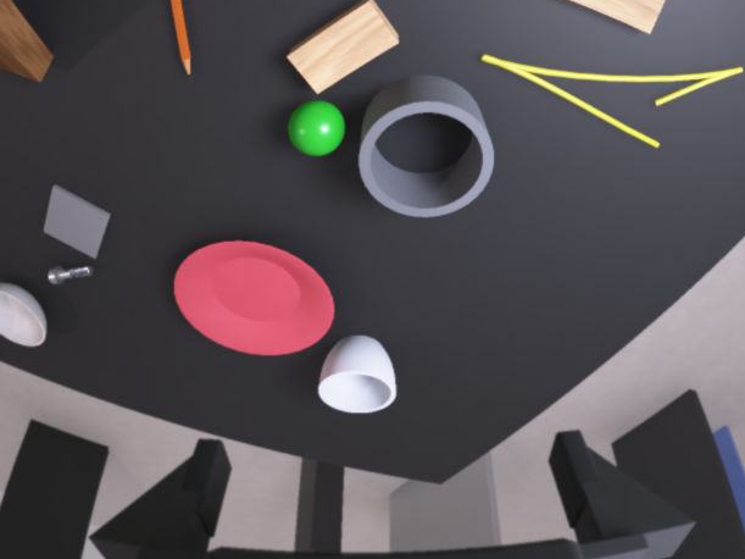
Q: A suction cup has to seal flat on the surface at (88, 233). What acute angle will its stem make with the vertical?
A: 0°.
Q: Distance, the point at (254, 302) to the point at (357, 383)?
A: 15.3 centimetres.
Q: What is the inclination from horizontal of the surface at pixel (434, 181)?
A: 90°.
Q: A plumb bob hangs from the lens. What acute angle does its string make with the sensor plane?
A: 46°.
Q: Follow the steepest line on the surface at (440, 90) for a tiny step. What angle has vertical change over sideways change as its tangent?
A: 90°.
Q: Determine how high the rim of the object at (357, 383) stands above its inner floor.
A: 5.3 centimetres.
